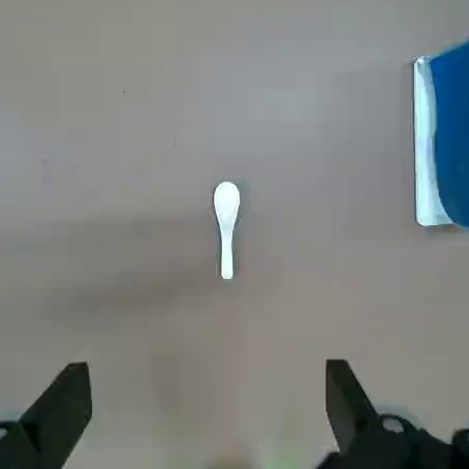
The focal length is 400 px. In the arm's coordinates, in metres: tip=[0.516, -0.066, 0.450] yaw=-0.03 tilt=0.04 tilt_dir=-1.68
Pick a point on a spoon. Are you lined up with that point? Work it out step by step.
Spoon: at (226, 229)
Spot straight below the gripper: (230, 213)
Gap right in the picture ≈ -0.005 m
Gap up in the picture ≈ -0.023 m
Picture right, in the arm's axes = (cos(yaw), sin(yaw)) = (cos(-0.03), sin(-0.03)) = (1.000, -0.030)
Picture up, in the arm's axes = (-sin(yaw), cos(yaw)) = (0.030, 1.000)
Move = gap right × picture right + gap up × picture up = -0.005 × (1.000, -0.030) + (-0.023) × (0.030, 1.000) = (-0.006, -0.023) m
New position = tip + move = (0.516, -0.066) + (-0.006, -0.023) = (0.510, -0.089) m
Length of the move = √((-0.006)² + (-0.023)²) = 0.024 m
Lined up (within 0.02 m)? 0.024 ≥ 0.02, so no
